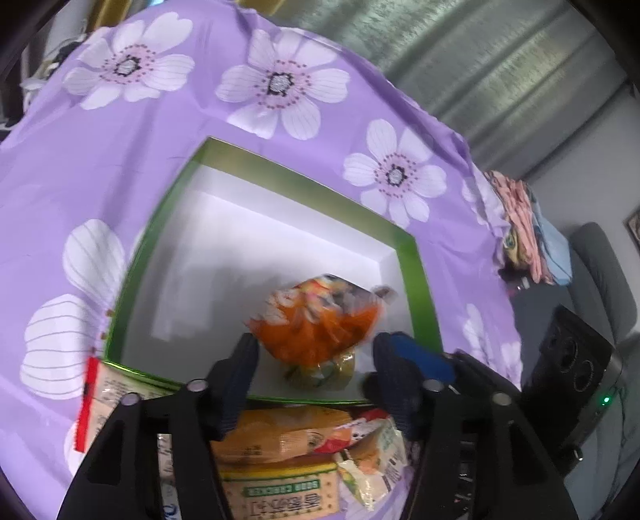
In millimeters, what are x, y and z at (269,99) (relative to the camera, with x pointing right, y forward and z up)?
(-85, 342, 299)

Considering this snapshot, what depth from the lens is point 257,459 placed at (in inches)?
3.85

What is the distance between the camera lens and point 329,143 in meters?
0.42

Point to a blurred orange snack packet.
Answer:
(316, 320)

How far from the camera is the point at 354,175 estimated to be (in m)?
0.45

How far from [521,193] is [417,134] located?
18.20 inches

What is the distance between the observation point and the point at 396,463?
17.0 centimetres

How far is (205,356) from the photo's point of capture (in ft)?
0.55

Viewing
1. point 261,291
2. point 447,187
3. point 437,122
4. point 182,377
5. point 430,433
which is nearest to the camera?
point 430,433

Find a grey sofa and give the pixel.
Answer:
(600, 260)

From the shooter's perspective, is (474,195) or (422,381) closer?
(422,381)

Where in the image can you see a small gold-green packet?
(324,368)

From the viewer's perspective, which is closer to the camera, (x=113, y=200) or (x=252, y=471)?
(x=252, y=471)

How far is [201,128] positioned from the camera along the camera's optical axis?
28.4 centimetres

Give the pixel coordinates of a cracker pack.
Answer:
[276, 488]

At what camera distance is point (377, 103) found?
1.252 ft

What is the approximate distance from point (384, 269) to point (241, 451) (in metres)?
0.29

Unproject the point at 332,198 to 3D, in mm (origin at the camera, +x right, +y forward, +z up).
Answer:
(15, 252, 79)

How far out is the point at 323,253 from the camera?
29.6 centimetres

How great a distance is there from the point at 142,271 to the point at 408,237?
0.29 meters

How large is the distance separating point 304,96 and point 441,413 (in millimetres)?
461
